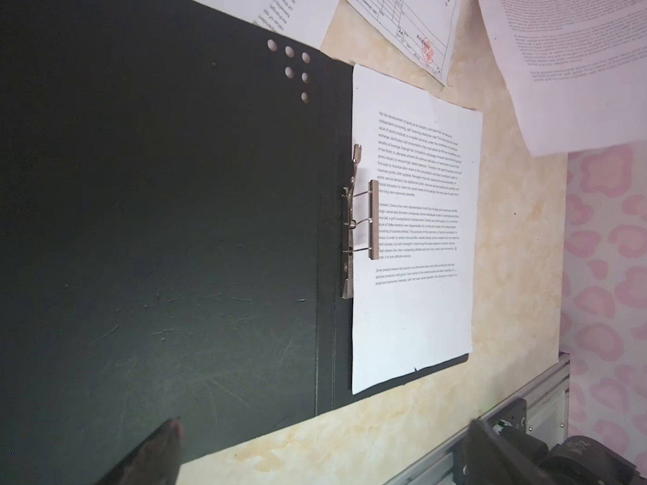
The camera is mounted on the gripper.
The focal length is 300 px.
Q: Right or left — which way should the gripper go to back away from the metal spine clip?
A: left
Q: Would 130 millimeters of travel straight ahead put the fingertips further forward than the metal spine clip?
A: No.
